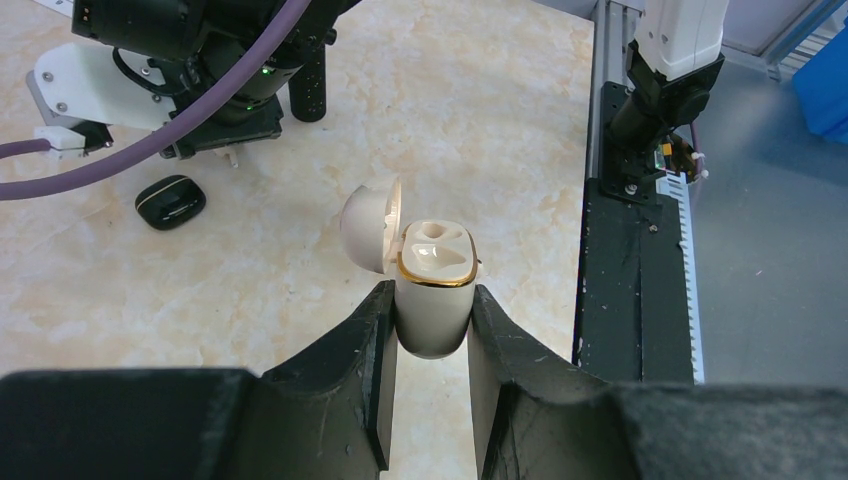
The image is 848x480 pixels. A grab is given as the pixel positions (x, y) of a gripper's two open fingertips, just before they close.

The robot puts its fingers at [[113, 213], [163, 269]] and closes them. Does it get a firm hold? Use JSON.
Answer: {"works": false, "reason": "misses"}

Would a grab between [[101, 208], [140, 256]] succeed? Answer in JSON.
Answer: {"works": false, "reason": "misses"}

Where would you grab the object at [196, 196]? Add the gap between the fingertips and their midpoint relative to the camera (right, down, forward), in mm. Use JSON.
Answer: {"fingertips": [[130, 209], [217, 210]], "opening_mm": 73, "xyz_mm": [-235, -28, 394]}

